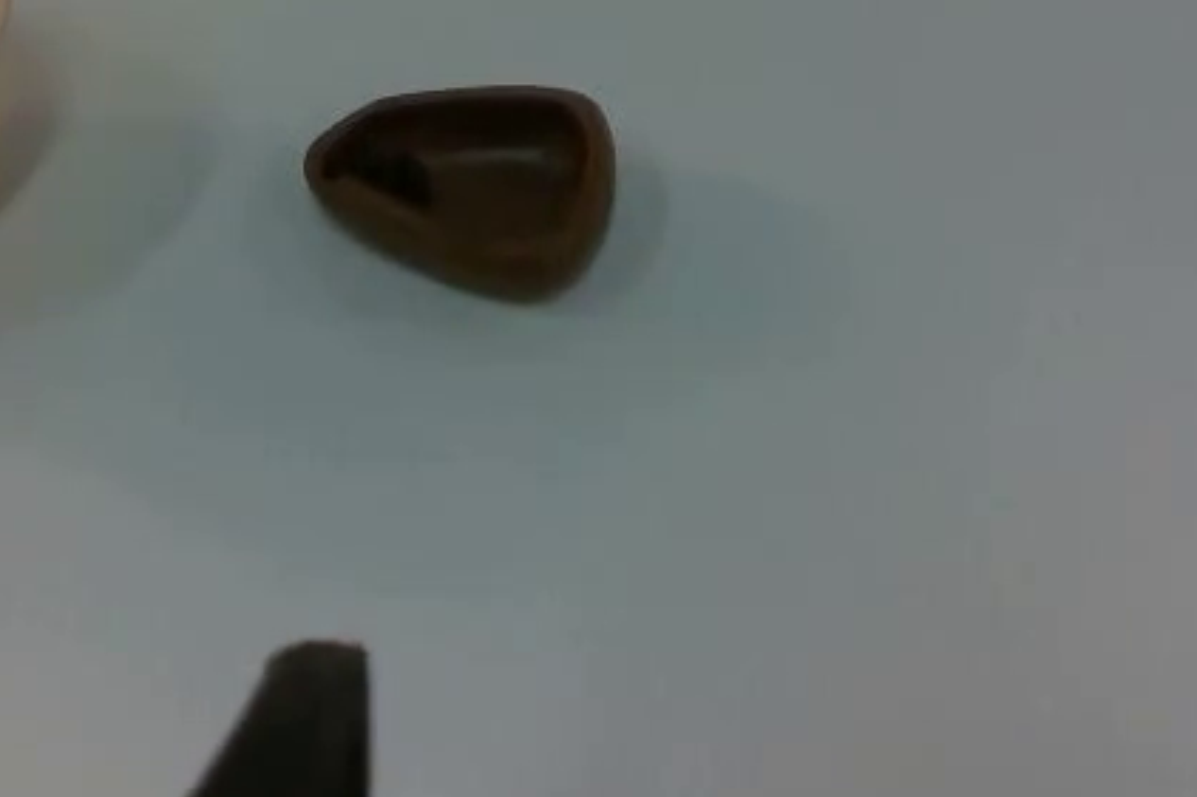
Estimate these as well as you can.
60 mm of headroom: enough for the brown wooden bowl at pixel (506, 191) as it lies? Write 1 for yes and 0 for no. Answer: 1
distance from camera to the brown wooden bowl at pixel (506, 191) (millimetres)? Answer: 529 mm
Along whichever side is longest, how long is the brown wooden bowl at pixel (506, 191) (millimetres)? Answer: 94 mm
